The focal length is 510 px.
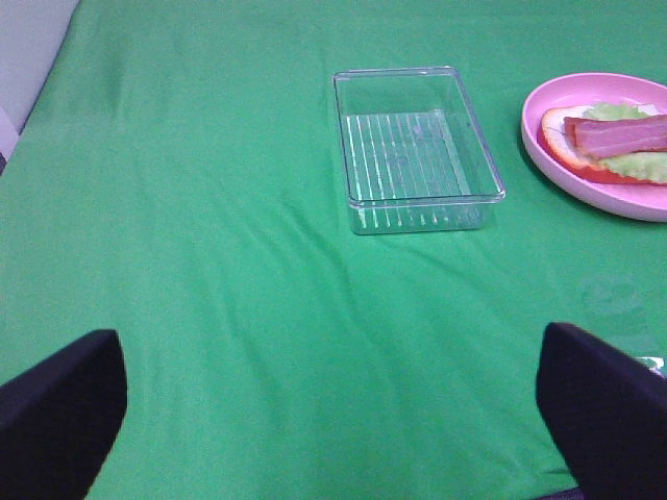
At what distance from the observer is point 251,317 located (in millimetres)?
410

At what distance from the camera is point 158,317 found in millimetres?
409

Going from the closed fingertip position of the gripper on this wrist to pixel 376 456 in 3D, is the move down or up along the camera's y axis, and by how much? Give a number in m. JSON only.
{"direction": "down", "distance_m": 0.121}

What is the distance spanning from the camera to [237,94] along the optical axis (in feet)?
1.960

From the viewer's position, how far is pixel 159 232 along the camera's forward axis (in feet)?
1.522

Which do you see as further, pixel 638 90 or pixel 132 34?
pixel 132 34

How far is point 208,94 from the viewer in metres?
0.597

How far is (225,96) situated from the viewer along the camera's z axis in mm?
594

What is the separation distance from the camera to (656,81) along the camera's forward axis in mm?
626

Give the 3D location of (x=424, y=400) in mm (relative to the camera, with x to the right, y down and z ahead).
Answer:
(67, 124, 369)

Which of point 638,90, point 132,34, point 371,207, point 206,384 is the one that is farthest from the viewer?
point 132,34

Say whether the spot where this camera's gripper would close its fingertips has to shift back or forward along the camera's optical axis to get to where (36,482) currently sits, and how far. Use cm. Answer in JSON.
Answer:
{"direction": "back", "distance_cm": 3.4}

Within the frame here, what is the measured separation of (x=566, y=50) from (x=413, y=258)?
0.405 metres

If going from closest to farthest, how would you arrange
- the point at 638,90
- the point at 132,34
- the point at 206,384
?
the point at 206,384, the point at 638,90, the point at 132,34

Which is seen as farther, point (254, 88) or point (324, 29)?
point (324, 29)

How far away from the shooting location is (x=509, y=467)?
1.124 feet

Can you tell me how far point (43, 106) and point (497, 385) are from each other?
21.39 inches

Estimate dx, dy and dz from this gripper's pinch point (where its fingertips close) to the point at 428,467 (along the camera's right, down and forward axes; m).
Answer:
(0.064, 0.126, 0.220)

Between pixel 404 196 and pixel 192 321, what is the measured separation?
22.7 cm

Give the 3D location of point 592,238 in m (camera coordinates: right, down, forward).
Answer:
(0.235, 0.010, 0.467)

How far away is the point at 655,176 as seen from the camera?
0.481 meters

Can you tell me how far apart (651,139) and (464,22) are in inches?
12.03

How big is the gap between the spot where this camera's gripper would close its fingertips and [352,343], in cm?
28.2

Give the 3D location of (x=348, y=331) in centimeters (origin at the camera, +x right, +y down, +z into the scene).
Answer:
(1.3, 8.2, 40.2)

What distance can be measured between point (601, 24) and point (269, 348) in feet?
2.089

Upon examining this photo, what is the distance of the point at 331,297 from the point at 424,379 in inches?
3.82

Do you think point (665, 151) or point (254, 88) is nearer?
point (665, 151)
